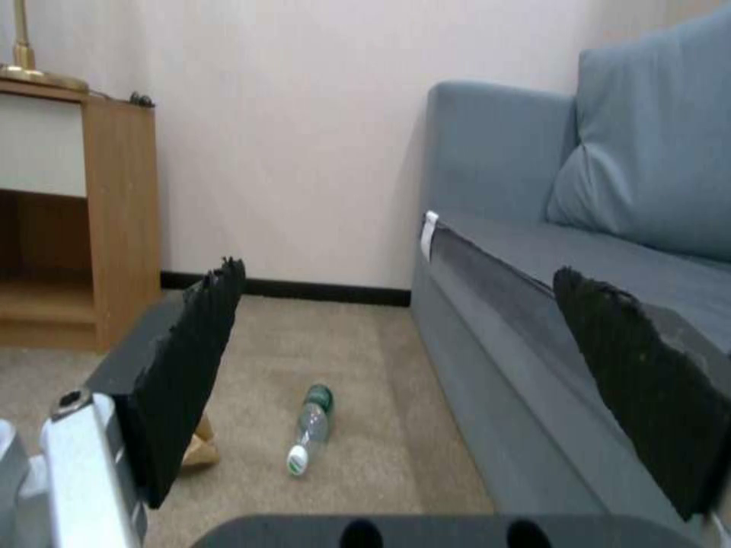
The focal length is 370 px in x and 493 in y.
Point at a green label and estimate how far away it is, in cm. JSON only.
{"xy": [318, 394], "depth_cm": 72.1}
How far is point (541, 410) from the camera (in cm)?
45.9
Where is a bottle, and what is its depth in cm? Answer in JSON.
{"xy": [313, 423], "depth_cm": 67.5}
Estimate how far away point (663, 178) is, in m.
0.844
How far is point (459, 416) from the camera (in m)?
0.759
